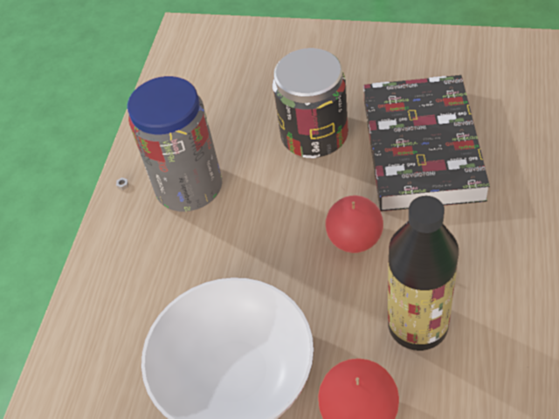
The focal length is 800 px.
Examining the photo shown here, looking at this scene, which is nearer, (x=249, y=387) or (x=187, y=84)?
(x=249, y=387)

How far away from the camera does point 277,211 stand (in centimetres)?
92.8

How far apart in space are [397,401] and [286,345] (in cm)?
13.4

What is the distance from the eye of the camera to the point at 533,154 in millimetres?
940

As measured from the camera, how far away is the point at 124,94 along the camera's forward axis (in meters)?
2.37

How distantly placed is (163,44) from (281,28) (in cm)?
16.7

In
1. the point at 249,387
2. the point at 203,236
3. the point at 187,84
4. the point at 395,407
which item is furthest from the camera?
the point at 203,236

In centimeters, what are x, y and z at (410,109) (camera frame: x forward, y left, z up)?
(96.5, -15.9, 12.1)

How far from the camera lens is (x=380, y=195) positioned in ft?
2.93

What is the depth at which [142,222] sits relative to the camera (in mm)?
939

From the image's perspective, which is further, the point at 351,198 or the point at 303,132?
the point at 303,132

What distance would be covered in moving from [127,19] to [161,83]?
181.6cm

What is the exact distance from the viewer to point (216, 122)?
1024 mm

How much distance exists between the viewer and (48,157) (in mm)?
2247

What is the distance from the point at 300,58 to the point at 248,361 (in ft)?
1.15

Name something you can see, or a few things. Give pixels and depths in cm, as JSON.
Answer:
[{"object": "jar", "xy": [311, 102], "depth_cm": 89.3}, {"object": "bowl", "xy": [227, 353], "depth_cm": 82.1}, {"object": "book", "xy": [424, 142], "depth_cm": 93.1}]

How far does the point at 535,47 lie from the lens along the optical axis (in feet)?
3.43

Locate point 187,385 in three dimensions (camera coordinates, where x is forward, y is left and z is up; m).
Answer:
(0.802, 0.092, -0.177)
